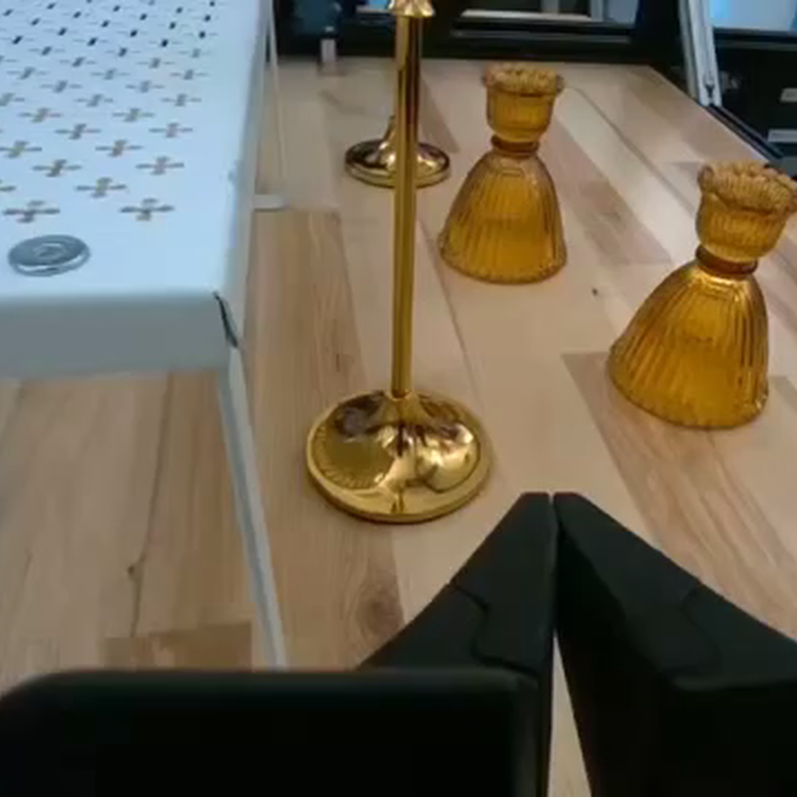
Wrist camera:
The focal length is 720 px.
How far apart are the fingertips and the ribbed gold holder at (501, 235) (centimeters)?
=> 29.6 centimeters
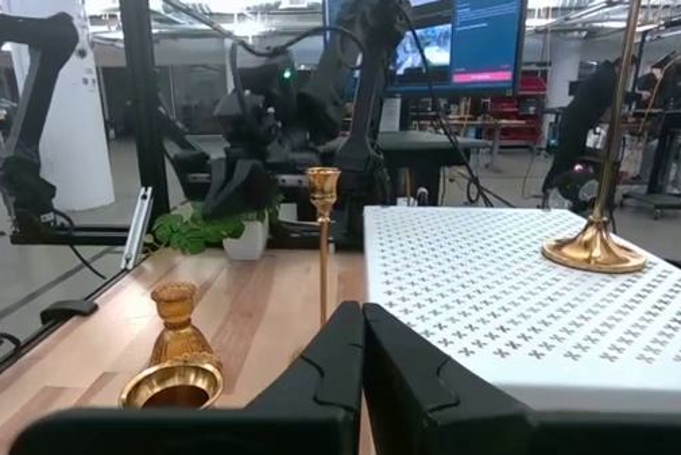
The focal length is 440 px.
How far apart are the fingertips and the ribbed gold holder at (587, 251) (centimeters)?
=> 27.4 centimeters
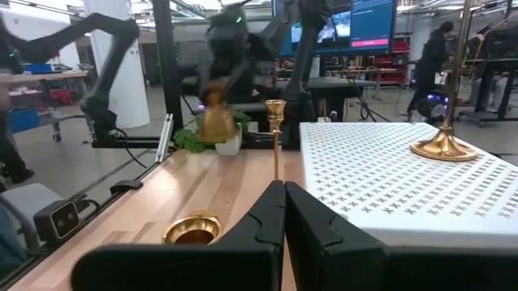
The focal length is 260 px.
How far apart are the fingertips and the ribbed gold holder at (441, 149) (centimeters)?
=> 28.0 centimeters
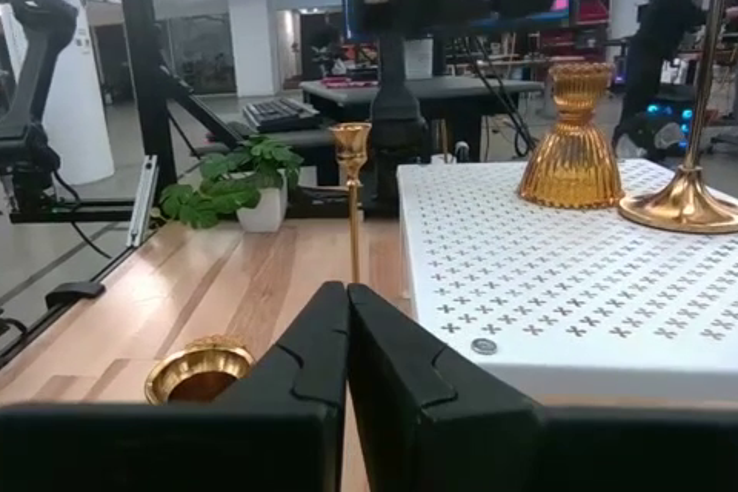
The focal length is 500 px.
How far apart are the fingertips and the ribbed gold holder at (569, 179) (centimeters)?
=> 28.4 centimeters
